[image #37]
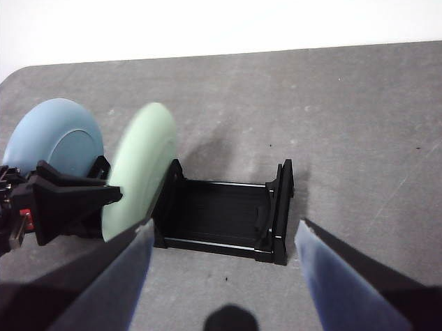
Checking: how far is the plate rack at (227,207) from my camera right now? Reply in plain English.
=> It's 47.9 cm away.
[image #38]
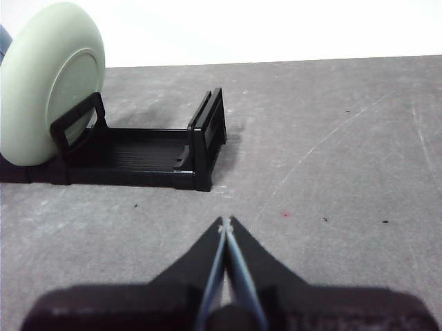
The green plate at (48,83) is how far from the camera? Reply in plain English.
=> Estimated at 31.0 cm.
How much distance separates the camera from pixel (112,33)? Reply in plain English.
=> Around 76.4 cm.
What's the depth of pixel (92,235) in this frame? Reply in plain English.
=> Its depth is about 30.2 cm.
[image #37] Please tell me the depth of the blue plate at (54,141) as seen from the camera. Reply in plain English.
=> Close to 39.4 cm.
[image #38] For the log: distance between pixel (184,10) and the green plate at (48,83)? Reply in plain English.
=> 49.3 cm
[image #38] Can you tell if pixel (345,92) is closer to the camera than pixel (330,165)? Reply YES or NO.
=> NO
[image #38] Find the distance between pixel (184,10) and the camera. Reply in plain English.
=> Looks like 71.4 cm.
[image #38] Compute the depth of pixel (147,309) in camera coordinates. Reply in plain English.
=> Close to 5.2 cm.
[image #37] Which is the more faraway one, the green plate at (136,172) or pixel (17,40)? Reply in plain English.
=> pixel (17,40)
